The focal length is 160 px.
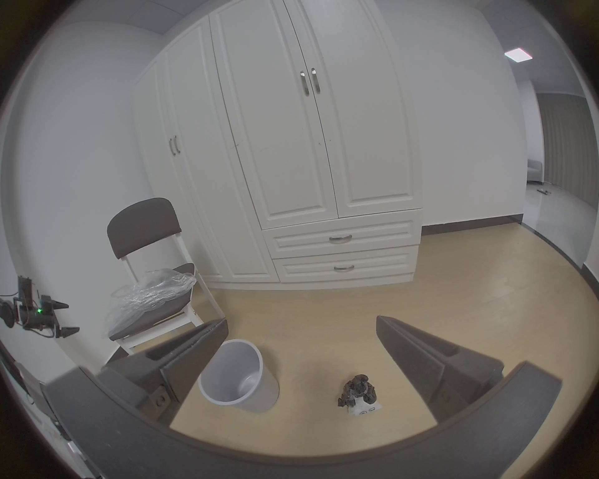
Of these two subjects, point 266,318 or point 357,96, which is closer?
point 357,96

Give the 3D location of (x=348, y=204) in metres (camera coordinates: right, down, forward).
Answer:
(0.218, -0.157, 0.694)

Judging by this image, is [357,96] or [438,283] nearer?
[357,96]

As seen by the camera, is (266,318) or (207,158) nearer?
(207,158)

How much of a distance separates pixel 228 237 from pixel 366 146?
0.856 meters

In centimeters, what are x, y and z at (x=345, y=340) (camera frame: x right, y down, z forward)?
(20.5, 44.3, 63.4)

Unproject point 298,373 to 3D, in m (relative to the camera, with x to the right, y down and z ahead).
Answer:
(-0.005, 0.540, 0.540)

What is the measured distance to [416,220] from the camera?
2.116 ft

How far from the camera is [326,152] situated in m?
0.613

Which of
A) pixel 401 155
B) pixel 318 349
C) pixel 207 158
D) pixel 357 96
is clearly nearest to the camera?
pixel 357 96

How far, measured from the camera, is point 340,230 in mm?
751

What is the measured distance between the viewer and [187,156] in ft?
2.376

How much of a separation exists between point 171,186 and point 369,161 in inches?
44.45

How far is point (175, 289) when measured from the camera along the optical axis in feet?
1.428

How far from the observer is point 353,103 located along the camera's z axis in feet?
1.630

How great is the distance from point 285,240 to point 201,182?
573 millimetres

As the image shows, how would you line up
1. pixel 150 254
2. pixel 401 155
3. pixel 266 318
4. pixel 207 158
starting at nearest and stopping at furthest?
pixel 401 155 → pixel 207 158 → pixel 266 318 → pixel 150 254

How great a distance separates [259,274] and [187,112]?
3.400 feet

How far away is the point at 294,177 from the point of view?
689 mm

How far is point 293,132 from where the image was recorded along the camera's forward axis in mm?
598

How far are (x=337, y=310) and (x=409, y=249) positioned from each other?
1.597 feet

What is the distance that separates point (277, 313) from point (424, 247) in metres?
1.155

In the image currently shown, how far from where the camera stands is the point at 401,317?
0.641 m
